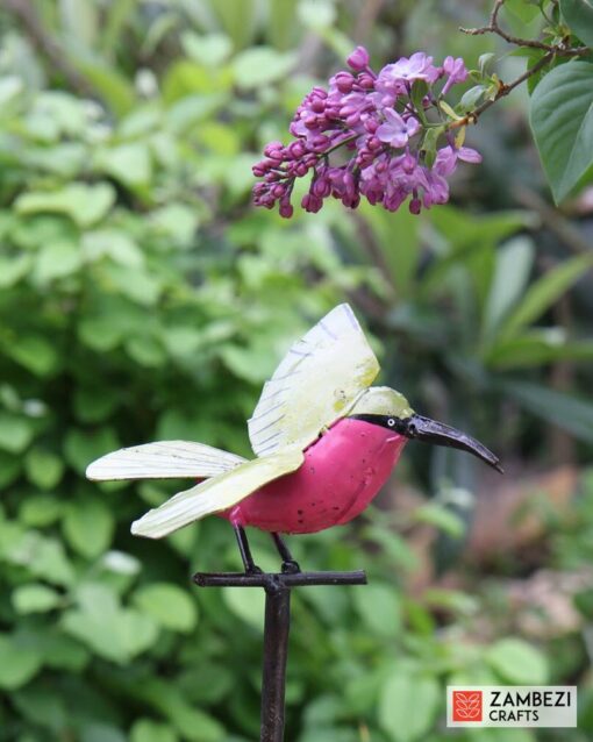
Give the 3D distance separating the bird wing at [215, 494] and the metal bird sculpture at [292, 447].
Looks like 8.4 cm.
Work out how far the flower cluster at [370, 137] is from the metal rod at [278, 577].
They're about 22.7 cm apart.
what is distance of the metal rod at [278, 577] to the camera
89.2 cm.
